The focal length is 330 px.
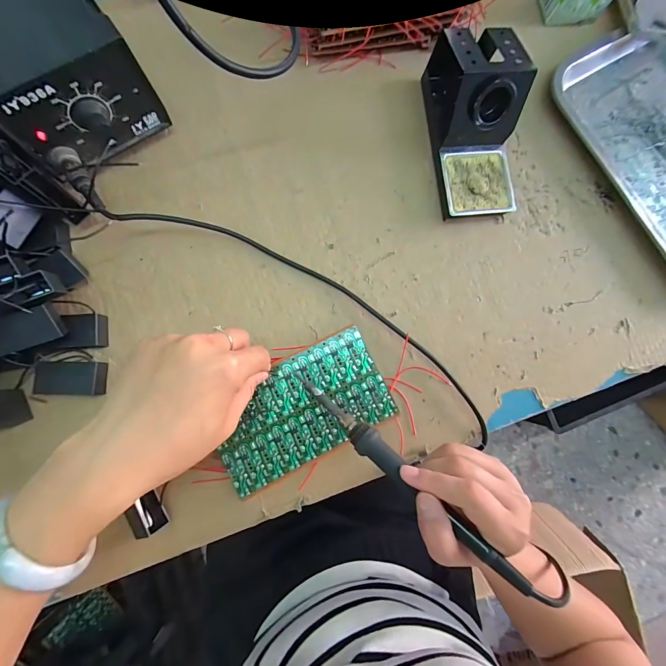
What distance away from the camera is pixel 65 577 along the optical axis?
177 mm

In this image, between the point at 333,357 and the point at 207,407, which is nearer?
the point at 207,407

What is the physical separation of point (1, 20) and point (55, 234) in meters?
0.147

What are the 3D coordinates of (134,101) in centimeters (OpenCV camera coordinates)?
(-17.0, -19.8, 28.0)

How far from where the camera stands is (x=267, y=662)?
29.6 centimetres

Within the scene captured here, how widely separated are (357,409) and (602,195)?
357 mm

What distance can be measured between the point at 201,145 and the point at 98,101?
0.085 m

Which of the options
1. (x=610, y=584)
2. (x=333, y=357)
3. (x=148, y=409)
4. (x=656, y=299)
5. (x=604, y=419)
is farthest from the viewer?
(x=604, y=419)

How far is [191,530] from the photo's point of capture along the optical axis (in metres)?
0.290

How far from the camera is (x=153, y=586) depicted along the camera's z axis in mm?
691

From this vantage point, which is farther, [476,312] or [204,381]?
[476,312]

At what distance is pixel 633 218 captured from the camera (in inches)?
13.69

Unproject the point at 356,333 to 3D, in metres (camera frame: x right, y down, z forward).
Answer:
(0.022, 0.000, 0.307)

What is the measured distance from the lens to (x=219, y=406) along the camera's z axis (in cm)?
20.1

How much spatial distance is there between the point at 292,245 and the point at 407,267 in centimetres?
11.8

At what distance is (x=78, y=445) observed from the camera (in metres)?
0.178

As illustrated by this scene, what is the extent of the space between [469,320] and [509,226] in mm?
114

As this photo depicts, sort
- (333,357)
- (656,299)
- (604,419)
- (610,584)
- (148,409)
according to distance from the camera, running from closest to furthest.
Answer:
(148,409) < (333,357) < (656,299) < (610,584) < (604,419)

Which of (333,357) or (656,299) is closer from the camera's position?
(333,357)

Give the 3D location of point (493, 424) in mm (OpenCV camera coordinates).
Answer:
(157, 89, 319)

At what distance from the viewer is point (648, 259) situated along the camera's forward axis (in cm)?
34.6

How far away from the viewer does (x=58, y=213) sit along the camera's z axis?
0.954ft

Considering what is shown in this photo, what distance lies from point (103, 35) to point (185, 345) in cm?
23.4
